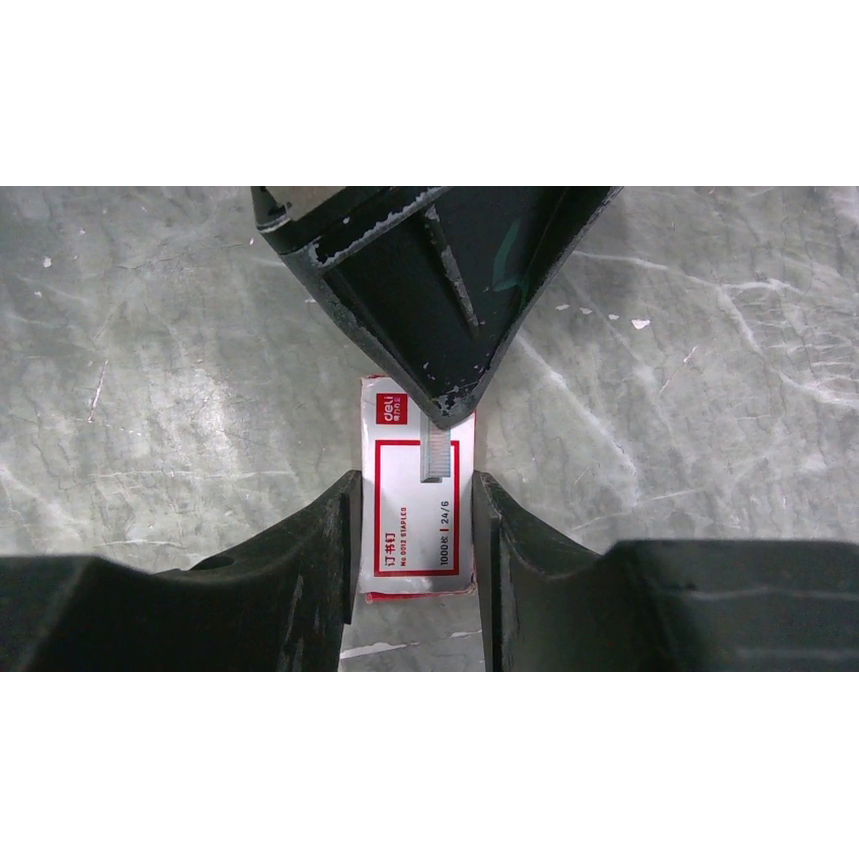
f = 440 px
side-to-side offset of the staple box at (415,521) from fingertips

Approximately 0.1 cm left.

